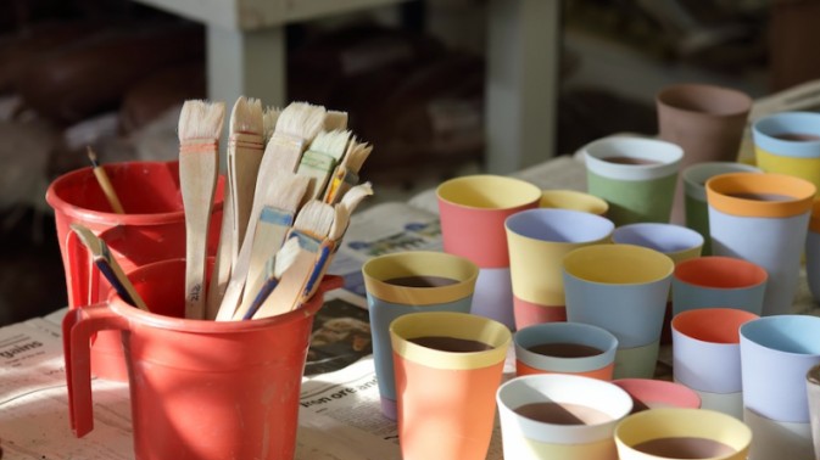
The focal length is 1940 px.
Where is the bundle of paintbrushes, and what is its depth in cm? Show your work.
Pixel: (265, 205)
Edges: (235, 319), (294, 102)
Size in the image = sqrt((294 - 235)^2 + (319 - 102)^2) = 225 px
True size ≈ 13.5 cm
Depth = focal length * true size / size in the image = 1940 * 13.5 / 225 = 116.4 cm
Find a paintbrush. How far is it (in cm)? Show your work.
Pixel: (238, 191)
Edges: (211, 318), (252, 99)
Size in the image = sqrt((252 - 211)^2 + (318 - 99)^2) = 223 px
True size ≈ 13.7 cm
Depth = focal length * true size / size in the image = 1940 * 13.7 / 223 = 119.2 cm
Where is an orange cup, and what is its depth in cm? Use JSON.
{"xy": [447, 394], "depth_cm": 114.7}
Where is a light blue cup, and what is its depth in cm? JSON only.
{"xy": [784, 388], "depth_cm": 115.8}
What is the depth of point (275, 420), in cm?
115.4
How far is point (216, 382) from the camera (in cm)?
112.7
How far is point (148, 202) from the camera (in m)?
1.37
